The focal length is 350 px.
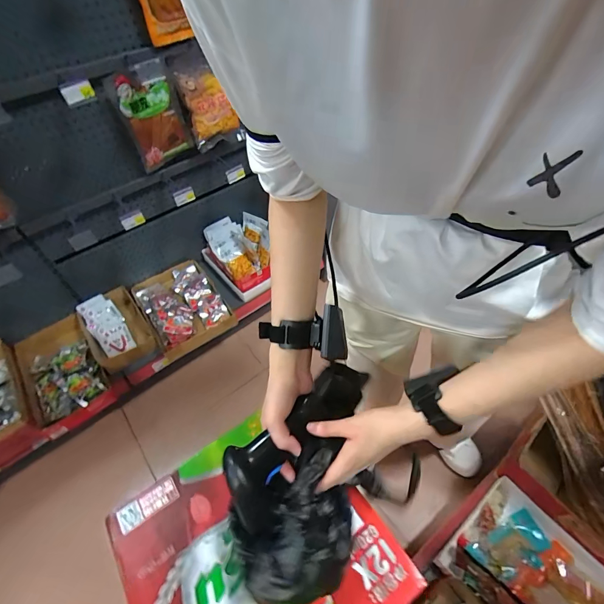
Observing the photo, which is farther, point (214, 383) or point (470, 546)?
point (214, 383)

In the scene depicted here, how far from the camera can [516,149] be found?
0.201m

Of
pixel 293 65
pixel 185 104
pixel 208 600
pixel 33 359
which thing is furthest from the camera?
pixel 33 359

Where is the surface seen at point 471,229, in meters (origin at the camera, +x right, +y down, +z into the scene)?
(0.178, -0.075, 0.361)

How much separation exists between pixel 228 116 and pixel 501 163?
1064 mm

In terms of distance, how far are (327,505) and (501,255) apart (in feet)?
1.206

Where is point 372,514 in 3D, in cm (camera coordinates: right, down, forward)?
(9.1, 27.5, 44.5)

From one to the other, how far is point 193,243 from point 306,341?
1130 millimetres

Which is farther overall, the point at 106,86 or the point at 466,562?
the point at 106,86

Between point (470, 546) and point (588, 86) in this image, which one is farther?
point (470, 546)

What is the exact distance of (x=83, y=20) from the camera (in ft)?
2.809

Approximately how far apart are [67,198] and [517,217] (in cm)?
117.1

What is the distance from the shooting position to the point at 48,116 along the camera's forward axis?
877 millimetres

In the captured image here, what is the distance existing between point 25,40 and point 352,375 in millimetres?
1063

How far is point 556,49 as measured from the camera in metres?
0.159

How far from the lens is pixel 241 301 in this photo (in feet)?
4.230

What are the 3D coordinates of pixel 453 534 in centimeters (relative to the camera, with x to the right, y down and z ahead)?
(35.9, 55.0, 81.7)

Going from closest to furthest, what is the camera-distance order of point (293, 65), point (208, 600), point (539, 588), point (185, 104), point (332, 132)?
point (293, 65) < point (332, 132) < point (208, 600) < point (539, 588) < point (185, 104)

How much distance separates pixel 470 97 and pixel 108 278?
1403 millimetres

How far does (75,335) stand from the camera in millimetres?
1348

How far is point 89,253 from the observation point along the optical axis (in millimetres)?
1129

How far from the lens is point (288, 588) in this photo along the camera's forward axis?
0.350 m

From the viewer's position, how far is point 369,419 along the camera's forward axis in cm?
39.1
